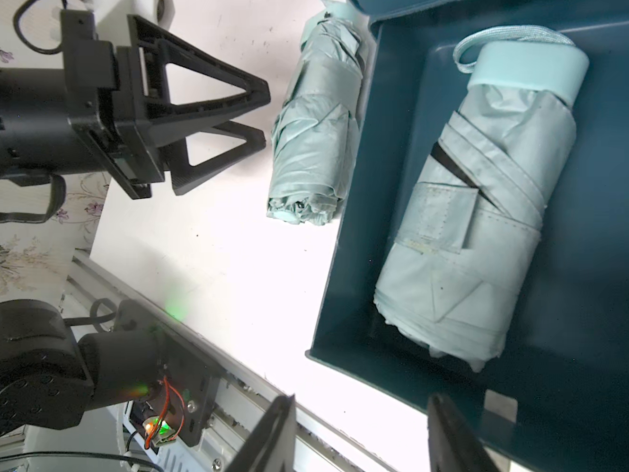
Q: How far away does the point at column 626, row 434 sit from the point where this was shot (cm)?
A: About 12.5 cm
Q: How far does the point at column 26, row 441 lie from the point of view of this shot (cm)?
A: About 54.5 cm
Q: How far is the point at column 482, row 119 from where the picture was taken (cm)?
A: About 15.5 cm
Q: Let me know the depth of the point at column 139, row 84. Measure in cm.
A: About 18.4 cm
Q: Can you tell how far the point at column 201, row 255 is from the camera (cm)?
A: About 35.1 cm
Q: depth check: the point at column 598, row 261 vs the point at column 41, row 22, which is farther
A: The point at column 41, row 22
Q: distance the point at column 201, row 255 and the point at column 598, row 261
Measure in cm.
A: About 33.1 cm
